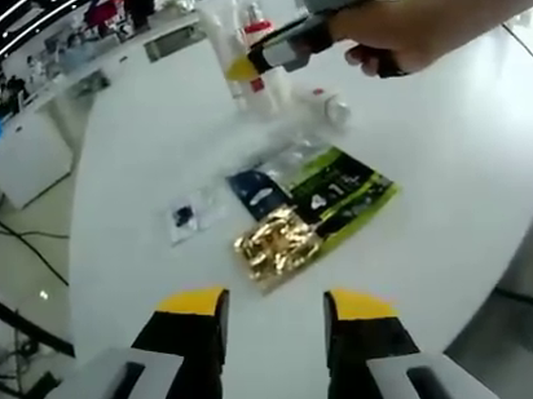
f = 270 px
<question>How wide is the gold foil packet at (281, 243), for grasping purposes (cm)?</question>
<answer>Around 6.1 cm across.</answer>
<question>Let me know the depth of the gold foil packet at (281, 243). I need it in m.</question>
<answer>The depth is 0.219 m.</answer>
